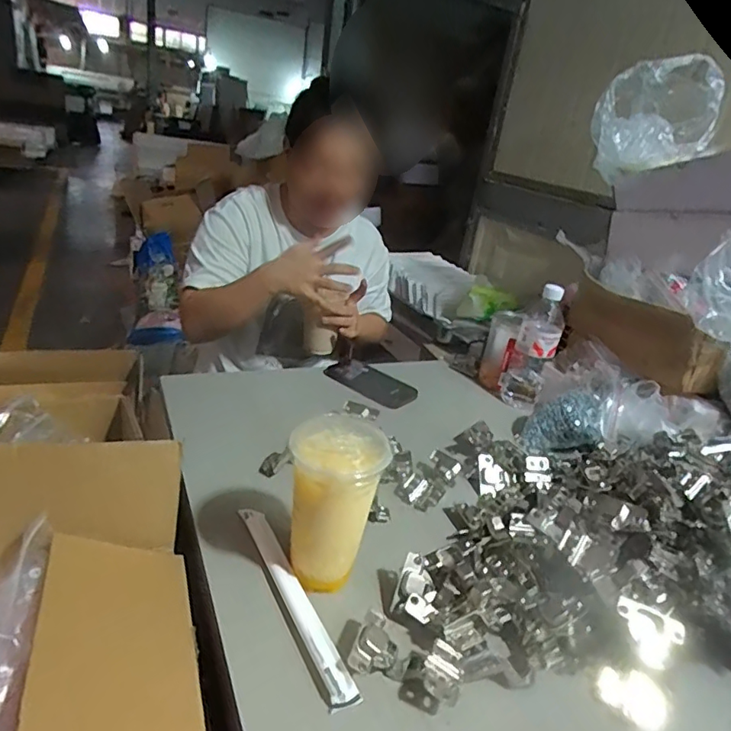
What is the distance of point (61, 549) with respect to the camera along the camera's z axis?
474 millimetres

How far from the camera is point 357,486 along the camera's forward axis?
457mm

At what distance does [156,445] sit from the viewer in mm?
501

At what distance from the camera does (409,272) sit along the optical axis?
4.822 feet

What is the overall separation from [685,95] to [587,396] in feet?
1.767

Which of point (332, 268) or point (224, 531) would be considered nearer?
point (224, 531)

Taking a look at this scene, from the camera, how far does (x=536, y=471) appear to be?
27.32 inches

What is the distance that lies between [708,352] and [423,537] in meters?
0.513

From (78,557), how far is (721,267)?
86.0cm

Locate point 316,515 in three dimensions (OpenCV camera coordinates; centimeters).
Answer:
(-4.4, 13.4, 47.2)

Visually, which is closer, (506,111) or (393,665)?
(393,665)

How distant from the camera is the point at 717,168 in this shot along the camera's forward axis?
0.812 m

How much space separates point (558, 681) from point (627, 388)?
0.504m

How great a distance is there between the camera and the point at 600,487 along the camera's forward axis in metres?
0.557

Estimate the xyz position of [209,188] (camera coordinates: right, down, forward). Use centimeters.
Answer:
(-70.3, -79.7, 234.9)

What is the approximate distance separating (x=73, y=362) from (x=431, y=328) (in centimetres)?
91.1

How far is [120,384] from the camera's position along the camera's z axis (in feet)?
3.354

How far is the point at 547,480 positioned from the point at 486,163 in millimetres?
1102

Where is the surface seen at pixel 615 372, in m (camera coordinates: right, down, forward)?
(0.399, 0.011, 0.830)

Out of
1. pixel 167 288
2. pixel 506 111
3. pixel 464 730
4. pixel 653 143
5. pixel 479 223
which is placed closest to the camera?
pixel 464 730

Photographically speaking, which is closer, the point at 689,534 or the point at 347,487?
the point at 347,487

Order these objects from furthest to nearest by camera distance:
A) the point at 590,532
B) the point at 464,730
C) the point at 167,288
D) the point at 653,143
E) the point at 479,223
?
the point at 167,288, the point at 479,223, the point at 653,143, the point at 590,532, the point at 464,730

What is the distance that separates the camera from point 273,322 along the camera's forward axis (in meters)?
1.067
